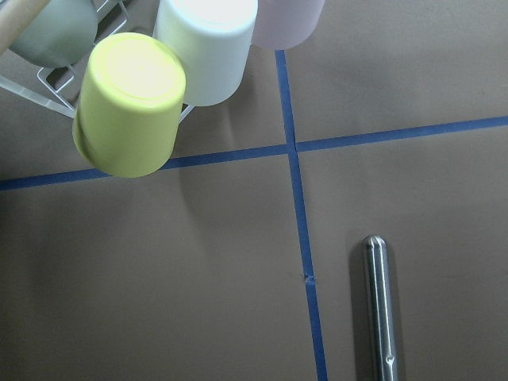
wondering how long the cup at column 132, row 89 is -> ~9.8 cm
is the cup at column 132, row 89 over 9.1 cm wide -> Nope
